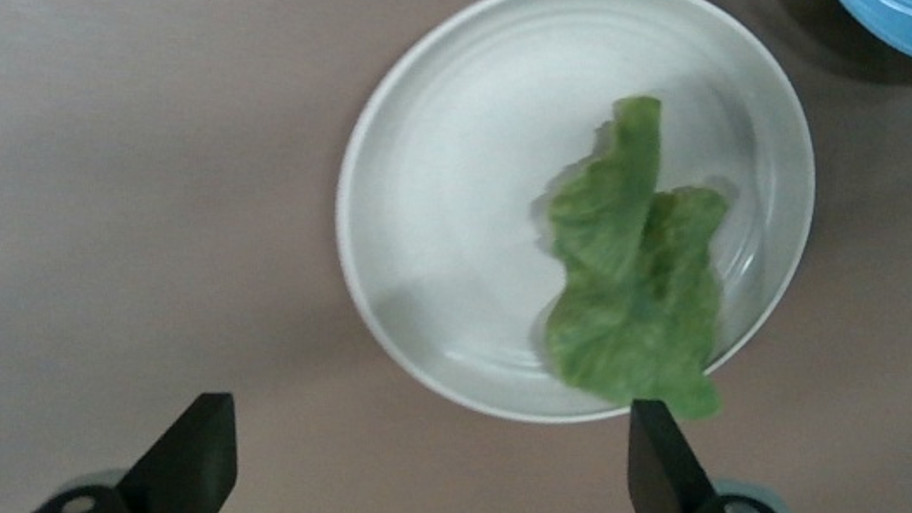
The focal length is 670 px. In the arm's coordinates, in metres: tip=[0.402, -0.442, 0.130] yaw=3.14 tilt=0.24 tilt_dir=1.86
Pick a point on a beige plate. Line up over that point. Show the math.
Beige plate: at (437, 206)
Spot straight below the gripper: (429, 226)
Gap right in the picture ≈ 0.004 m
Gap up in the picture ≈ 0.009 m
Picture right, in the arm's axes = (cos(yaw), sin(yaw)) = (cos(3.14), sin(3.14)) = (-1.000, 0.002)
Picture up, in the arm's axes = (-sin(yaw), cos(yaw)) = (-0.002, -1.000)
Move = gap right · picture right + gap up · picture up = 0.004 · (-1.000, 0.002) + 0.009 · (-0.002, -1.000) = (-0.004, -0.009) m
Goal = tip + move = (0.402, -0.442) + (-0.004, -0.009) = (0.398, -0.451) m
Length of the move = √((-0.004)² + (-0.009)²) = 0.010 m
Lined up before the move (within 0.02 m)? 0.010 < 0.02, so yes
